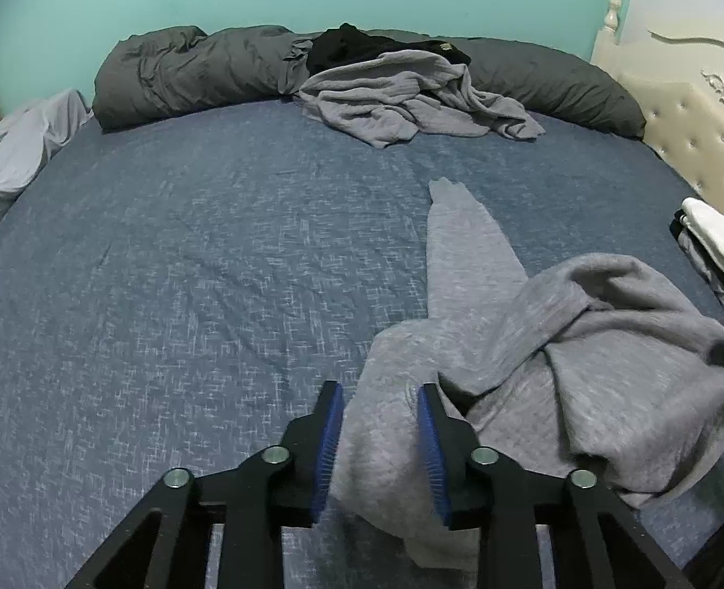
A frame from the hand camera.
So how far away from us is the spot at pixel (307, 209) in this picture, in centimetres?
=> Somewhere near 46.4 cm.
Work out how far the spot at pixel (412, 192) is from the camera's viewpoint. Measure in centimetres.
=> It's roughly 50.8 cm from the lens.
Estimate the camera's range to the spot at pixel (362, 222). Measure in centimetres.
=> 45.0 cm, roughly.
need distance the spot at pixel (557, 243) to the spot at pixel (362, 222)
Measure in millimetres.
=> approx 310 mm
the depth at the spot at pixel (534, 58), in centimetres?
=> About 75.6 cm.
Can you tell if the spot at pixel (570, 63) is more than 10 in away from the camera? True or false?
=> True.
